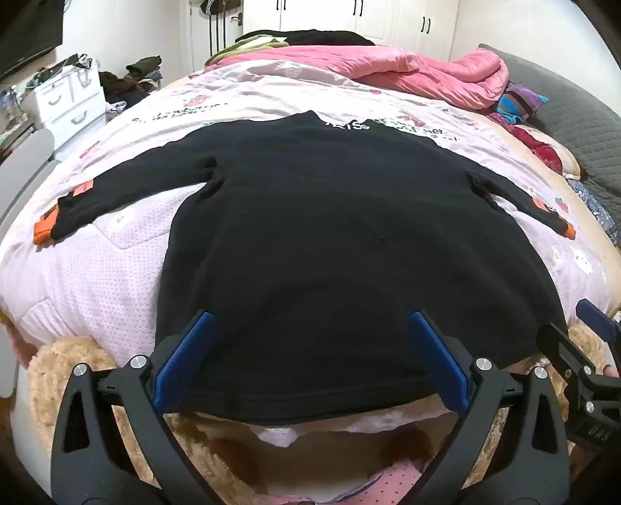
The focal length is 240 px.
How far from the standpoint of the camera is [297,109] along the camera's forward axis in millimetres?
450

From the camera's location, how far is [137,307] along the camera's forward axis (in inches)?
6.10

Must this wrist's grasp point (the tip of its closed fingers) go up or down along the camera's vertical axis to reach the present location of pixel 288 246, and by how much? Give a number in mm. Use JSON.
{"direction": "up", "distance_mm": 35}

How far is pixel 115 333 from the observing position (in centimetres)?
14.5

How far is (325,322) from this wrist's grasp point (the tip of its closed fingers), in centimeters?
3.8

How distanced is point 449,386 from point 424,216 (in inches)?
8.15

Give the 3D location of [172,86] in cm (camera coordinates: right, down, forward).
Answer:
(-65.0, -76.4, 79.9)

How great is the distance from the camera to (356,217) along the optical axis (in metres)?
0.226

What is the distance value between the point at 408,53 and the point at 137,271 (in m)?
1.304

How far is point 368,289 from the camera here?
0.589 ft

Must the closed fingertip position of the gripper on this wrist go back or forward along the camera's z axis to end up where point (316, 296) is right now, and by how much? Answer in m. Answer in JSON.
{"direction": "forward", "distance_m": 0.042}

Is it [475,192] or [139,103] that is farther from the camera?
[139,103]

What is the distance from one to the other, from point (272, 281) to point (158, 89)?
2.388 m

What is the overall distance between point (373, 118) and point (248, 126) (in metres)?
0.291

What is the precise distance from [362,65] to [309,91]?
15.97 inches

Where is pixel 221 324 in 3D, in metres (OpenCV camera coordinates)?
(-0.062, 0.054, 0.154)

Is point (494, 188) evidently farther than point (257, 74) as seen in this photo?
No

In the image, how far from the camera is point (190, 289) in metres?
0.164

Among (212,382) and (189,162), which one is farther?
(189,162)

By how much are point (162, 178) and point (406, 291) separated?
30.1cm

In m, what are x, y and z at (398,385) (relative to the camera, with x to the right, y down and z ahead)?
(0.063, 0.099, 0.143)

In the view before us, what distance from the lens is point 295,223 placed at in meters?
0.211

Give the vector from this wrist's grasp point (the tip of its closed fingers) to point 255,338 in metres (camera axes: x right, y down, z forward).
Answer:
(-0.037, 0.027, 0.022)

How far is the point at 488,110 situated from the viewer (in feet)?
3.128

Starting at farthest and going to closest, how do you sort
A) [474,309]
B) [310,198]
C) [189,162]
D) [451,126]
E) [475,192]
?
[451,126]
[475,192]
[189,162]
[310,198]
[474,309]

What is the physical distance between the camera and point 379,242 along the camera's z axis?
0.685 ft

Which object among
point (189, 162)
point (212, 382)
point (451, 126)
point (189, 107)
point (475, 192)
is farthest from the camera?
point (451, 126)
